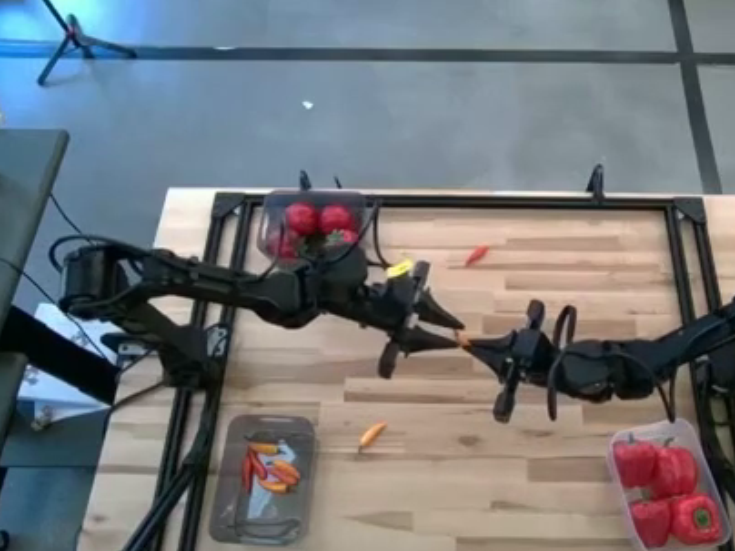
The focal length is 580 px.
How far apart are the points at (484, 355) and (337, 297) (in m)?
0.229
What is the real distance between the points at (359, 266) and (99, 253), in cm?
31.0
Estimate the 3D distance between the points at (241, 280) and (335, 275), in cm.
12.7
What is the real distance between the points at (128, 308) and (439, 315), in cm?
40.3
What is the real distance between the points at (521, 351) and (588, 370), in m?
0.093
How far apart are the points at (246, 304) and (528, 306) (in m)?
0.395
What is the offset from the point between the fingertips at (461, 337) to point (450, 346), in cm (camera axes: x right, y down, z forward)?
-1.6, 1.2, -1.0
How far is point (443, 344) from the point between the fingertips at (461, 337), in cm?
3.2
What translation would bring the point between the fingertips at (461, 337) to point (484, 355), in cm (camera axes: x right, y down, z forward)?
3.4, 2.6, -0.2
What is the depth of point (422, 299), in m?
0.853
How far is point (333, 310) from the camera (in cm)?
83.2
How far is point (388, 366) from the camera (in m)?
0.777
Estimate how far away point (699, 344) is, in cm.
73.2
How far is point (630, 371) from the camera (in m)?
0.794
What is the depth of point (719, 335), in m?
0.714
